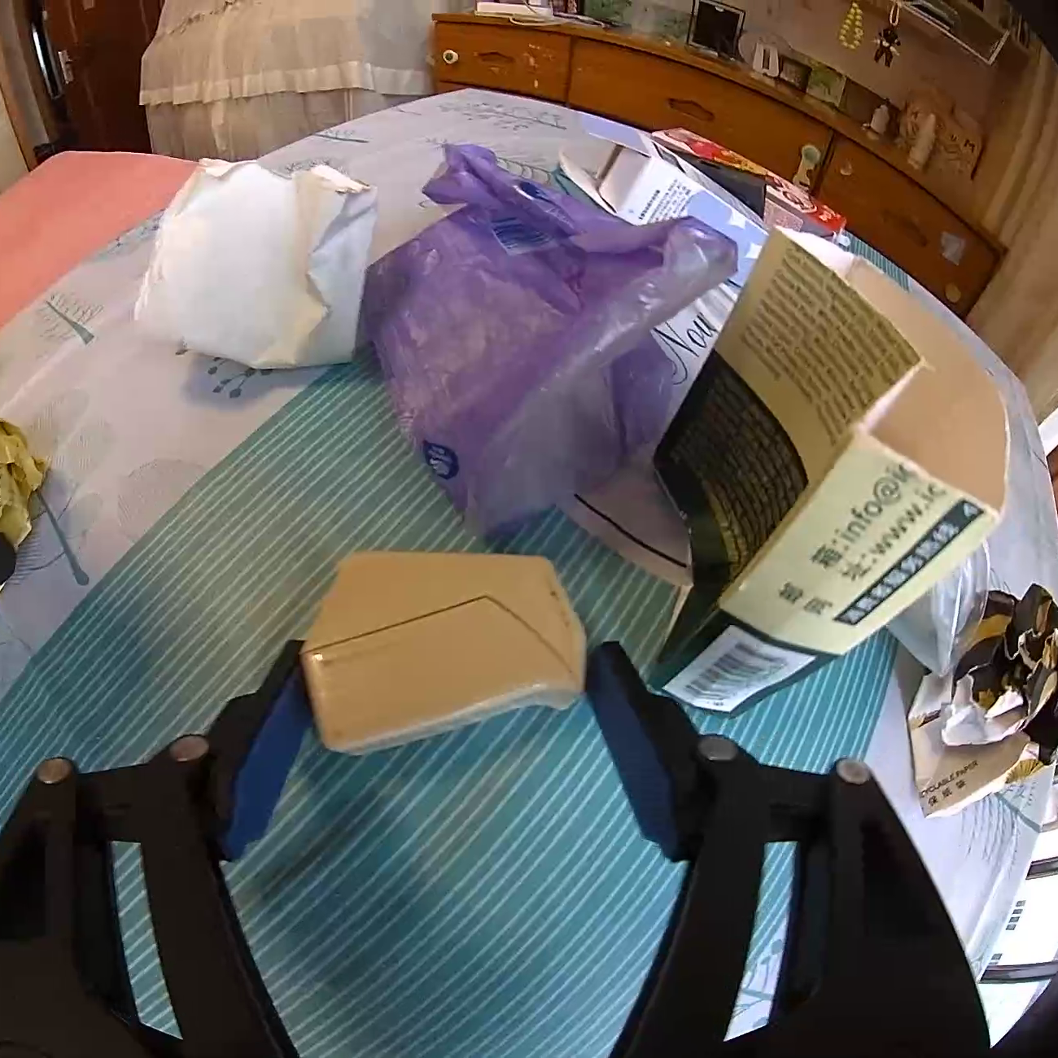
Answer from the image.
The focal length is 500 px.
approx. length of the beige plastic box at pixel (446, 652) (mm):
60
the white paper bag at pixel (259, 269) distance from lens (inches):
5.7
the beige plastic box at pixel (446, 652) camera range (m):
0.101
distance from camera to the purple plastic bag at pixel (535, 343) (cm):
11.6
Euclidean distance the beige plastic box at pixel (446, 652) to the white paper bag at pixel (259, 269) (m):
0.133
